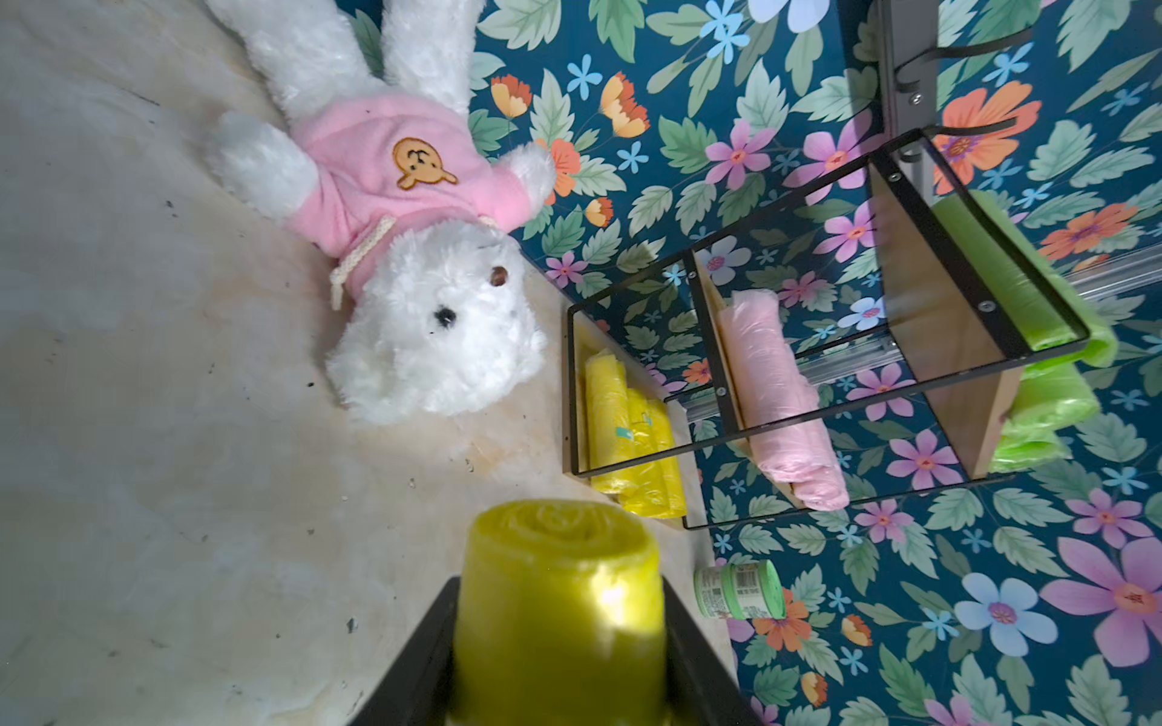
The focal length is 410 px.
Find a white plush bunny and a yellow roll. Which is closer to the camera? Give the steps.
White plush bunny: at (377, 179), depth ≈ 24.5 cm
Yellow roll: at (558, 641), depth ≈ 6.5 cm
Comparison: 6.5 < 24.5
Closer to the camera: yellow roll
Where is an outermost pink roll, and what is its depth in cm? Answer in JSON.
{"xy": [796, 460], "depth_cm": 32.8}
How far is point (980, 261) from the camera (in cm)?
28.5
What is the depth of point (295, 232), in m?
0.241
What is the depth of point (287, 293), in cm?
24.8
